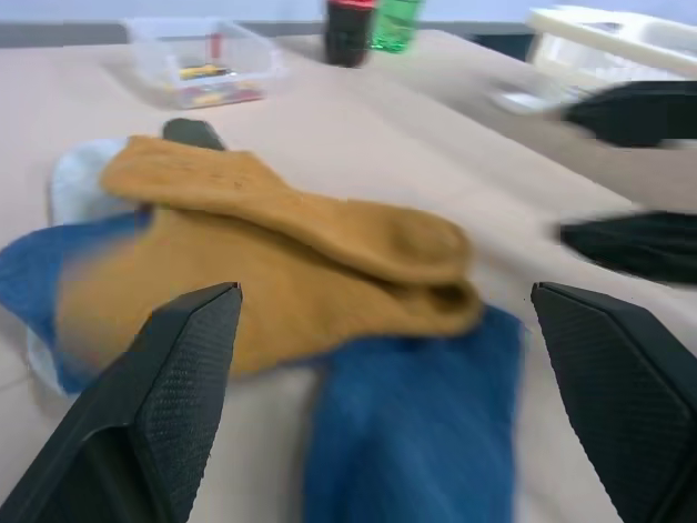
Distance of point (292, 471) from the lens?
around 14.4 cm
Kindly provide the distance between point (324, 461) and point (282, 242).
around 9.3 cm
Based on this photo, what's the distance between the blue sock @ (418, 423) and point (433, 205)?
around 17.5 cm
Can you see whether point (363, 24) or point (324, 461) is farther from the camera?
point (363, 24)
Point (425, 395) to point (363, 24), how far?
around 46.4 cm
